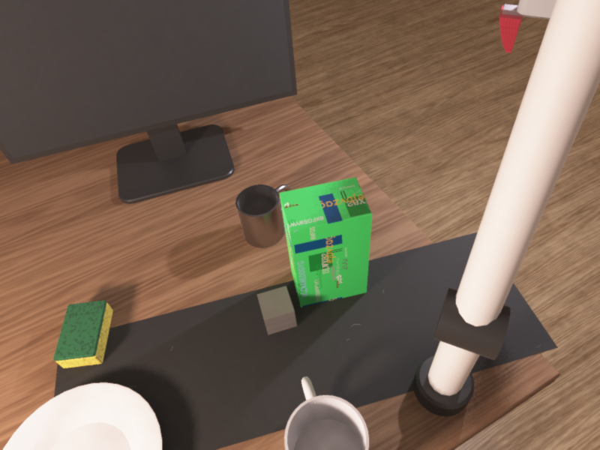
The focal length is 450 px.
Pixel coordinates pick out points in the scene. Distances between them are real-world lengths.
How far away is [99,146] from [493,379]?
84.6cm

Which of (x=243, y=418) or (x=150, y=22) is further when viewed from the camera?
(x=150, y=22)

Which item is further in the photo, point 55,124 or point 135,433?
point 55,124

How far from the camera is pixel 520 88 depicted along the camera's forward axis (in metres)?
1.984

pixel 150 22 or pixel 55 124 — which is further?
pixel 55 124

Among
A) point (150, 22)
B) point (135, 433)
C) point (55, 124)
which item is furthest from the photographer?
point (55, 124)

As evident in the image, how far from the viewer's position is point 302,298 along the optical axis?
638 millimetres

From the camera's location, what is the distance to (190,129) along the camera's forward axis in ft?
3.137

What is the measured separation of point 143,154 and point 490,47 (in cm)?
196.7

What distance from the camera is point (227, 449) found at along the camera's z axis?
1.771 ft

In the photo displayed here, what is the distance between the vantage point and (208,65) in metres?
0.758

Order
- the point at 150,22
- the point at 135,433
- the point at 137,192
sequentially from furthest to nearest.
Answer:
the point at 137,192
the point at 150,22
the point at 135,433

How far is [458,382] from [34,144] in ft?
2.475

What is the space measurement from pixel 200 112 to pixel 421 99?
55.68 inches

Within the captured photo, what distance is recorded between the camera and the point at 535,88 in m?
0.295

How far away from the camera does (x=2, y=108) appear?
0.707 meters

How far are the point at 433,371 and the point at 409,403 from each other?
0.242 ft

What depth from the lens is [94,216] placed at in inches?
31.89

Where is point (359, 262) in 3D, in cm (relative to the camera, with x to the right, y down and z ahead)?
(8.0, 5.0, 60.1)

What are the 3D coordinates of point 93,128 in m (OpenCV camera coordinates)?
(-0.359, -0.168, 0.778)

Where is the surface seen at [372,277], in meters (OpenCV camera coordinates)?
(0.110, 0.079, 0.682)

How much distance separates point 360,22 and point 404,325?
226.0cm

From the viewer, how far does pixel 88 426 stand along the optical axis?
565mm
